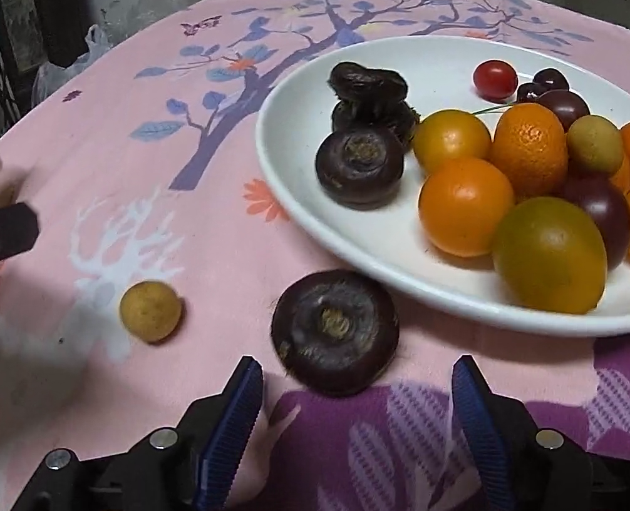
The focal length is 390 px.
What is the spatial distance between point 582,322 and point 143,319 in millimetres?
148

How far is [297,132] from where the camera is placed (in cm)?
19.7

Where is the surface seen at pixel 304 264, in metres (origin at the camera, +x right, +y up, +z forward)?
(-0.005, -0.004, 0.162)

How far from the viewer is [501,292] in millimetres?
134

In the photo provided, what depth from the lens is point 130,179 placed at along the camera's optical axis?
22.5 cm

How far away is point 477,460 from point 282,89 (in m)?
0.20

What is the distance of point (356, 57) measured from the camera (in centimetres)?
24.2

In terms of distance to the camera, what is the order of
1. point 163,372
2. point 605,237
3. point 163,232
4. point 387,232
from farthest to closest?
point 163,232, point 387,232, point 163,372, point 605,237

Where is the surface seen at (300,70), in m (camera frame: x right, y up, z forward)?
(-0.011, 0.115, 0.220)

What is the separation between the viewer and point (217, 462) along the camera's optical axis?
2.96 inches

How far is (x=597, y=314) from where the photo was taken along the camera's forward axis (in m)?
0.11

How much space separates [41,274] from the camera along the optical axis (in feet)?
0.60

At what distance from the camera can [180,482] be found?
68mm

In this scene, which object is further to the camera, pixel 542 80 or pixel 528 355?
pixel 542 80

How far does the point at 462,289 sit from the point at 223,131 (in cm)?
18.3

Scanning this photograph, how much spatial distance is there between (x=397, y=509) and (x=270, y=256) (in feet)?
0.37

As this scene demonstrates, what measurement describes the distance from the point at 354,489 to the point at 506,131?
0.471 feet

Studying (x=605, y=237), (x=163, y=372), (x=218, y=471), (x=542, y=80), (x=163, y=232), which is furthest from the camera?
(x=542, y=80)

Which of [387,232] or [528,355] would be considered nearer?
[528,355]

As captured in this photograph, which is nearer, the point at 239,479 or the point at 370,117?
the point at 239,479

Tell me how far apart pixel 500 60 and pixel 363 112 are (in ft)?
0.43

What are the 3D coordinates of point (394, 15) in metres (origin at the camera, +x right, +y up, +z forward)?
(0.082, 0.273, 0.369)

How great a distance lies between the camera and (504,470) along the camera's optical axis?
0.06m
